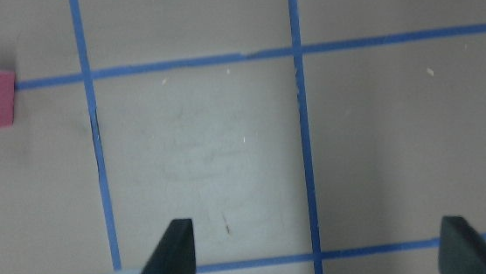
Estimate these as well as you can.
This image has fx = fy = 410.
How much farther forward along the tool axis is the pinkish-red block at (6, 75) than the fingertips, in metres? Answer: Looks like 0.298 m.
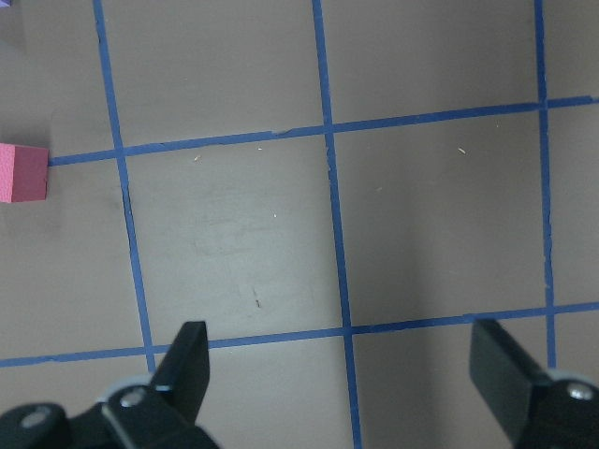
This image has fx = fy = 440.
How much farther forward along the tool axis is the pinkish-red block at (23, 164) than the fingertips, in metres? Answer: Looks like 0.310 m.
